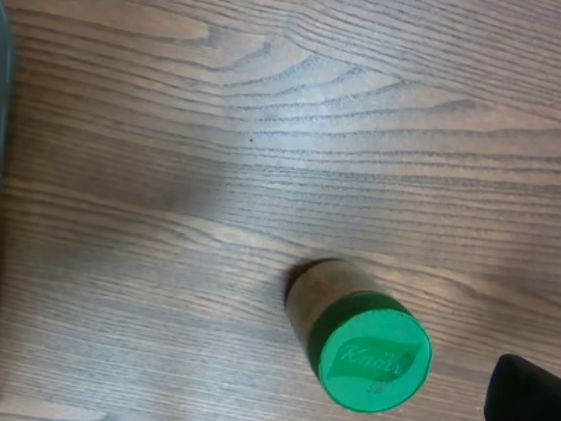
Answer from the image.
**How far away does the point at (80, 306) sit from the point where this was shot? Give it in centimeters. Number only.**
30.3

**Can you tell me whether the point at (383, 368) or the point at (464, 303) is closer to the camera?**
point at (383, 368)

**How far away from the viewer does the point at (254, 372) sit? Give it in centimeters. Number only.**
34.1

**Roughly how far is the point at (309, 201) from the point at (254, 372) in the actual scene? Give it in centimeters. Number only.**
13.6

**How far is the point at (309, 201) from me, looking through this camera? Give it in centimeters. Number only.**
32.0

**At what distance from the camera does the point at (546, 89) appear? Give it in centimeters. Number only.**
33.6

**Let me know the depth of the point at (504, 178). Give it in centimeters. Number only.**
34.5

